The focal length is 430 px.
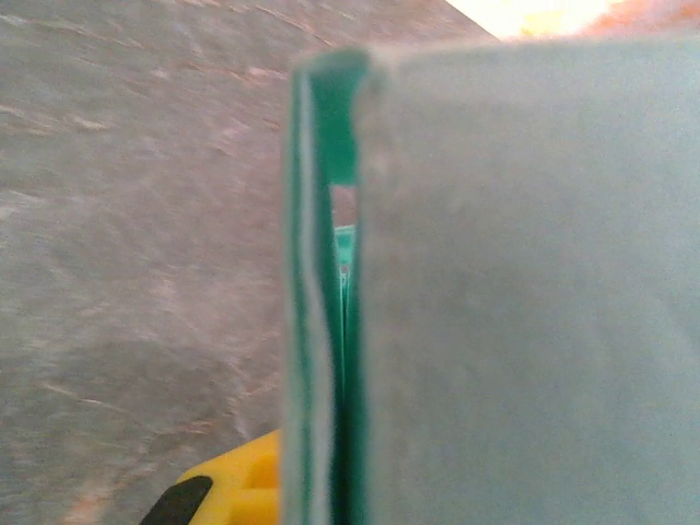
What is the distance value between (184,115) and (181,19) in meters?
0.051

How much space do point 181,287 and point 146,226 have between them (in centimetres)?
2.8

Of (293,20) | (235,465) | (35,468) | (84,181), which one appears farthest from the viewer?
(293,20)

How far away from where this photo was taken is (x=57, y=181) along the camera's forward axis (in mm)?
157

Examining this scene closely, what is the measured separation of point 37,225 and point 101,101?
0.192 ft

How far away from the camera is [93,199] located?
16.4 centimetres

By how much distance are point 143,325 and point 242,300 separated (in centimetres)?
4.5

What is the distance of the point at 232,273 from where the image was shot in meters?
0.198

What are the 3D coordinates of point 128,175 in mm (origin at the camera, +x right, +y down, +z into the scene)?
(-89, -36, 175)

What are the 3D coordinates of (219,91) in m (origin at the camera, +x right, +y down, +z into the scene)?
(-0.063, -0.086, 0.214)

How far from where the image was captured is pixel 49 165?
0.157 meters

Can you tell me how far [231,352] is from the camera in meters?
0.189

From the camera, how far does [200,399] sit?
176 mm

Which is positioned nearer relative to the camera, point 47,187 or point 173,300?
point 47,187

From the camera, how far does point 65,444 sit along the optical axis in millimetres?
143

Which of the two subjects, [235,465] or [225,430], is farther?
[225,430]

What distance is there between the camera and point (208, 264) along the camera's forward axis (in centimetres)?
19.1
